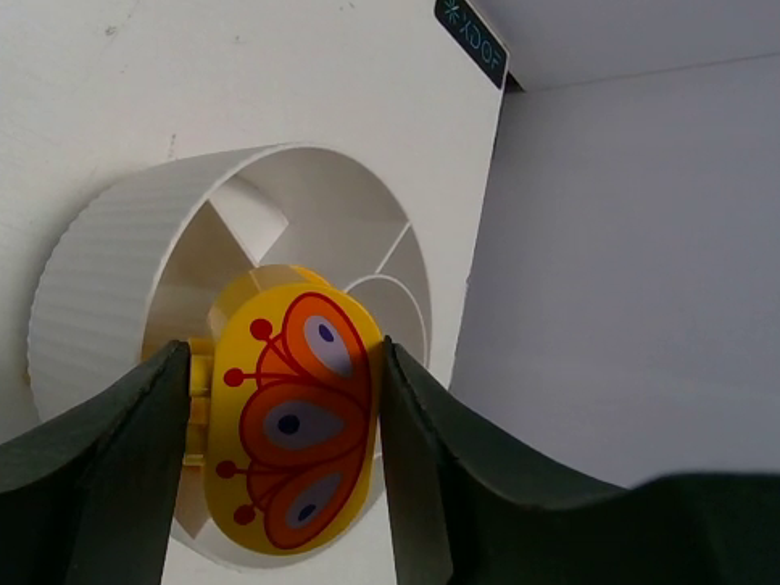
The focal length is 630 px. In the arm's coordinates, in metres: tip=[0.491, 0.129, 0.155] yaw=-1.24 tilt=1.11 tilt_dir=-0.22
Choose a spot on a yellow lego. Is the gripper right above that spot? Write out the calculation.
Yellow lego: pixel (287, 424)
Where the gripper would land: (284, 356)
Gap right in the picture ≈ -0.009 m
Gap up in the picture ≈ -0.013 m
Picture right, in the arm's axes = (cos(yaw), sin(yaw)) = (cos(-1.24), sin(-1.24)) = (0.325, -0.946)
Picture up, in the arm's axes = (-sin(yaw), cos(yaw)) = (0.946, 0.325)
Move = gap right × picture right + gap up × picture up = -0.009 × (0.325, -0.946) + (-0.013) × (0.946, 0.325) = (-0.015, 0.004) m
New position = tip + move = (0.491, 0.129) + (-0.015, 0.004) = (0.476, 0.133) m
Distance to move = √((-0.015)² + 0.004²) = 0.016 m
Lined up (within 0.02 m)? 0.016 < 0.02, so yes
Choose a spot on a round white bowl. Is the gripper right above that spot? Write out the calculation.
Round white bowl: pixel (102, 294)
Where the gripper would land: (284, 356)
Gap right in the picture ≈ -0.012 m
Gap up in the picture ≈ 0.014 m
Picture right, in the arm's axes = (cos(yaw), sin(yaw)) = (cos(-1.24), sin(-1.24)) = (0.325, -0.946)
Picture up, in the arm's axes = (-sin(yaw), cos(yaw)) = (0.946, 0.325)
Move = gap right × picture right + gap up × picture up = -0.012 × (0.325, -0.946) + 0.014 × (0.946, 0.325) = (0.009, 0.016) m
New position = tip + move = (0.491, 0.129) + (0.009, 0.016) = (0.500, 0.145) m
Distance to move = √(0.009² + 0.016²) = 0.018 m
Lined up (within 0.02 m)? 0.018 < 0.02, so yes
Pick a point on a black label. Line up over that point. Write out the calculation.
Black label: pixel (472, 44)
Where the gripper would land: (284, 356)
Gap right in the picture ≈ 0.325 m
Gap up in the picture ≈ 0.195 m
Picture right, in the arm's axes = (cos(yaw), sin(yaw)) = (cos(-1.24), sin(-1.24)) = (0.325, -0.946)
Picture up, in the arm's axes = (-sin(yaw), cos(yaw)) = (0.946, 0.325)
Move = gap right × picture right + gap up × picture up = 0.325 × (0.325, -0.946) + 0.195 × (0.946, 0.325) = (0.290, -0.244) m
New position = tip + move = (0.491, 0.129) + (0.290, -0.244) = (0.781, -0.115) m
Distance to move = √(0.290² + (-0.244)²) = 0.379 m
Lined up already (within 0.02 m)? 0.379 ≥ 0.02, so no
